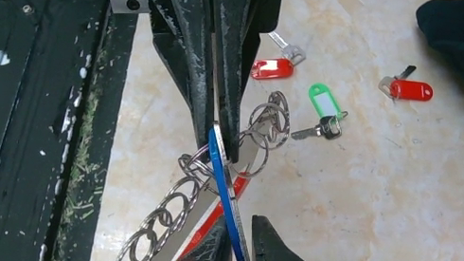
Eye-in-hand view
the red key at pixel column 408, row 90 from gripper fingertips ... 322 mm
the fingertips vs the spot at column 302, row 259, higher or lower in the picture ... higher
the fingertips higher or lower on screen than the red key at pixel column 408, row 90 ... lower
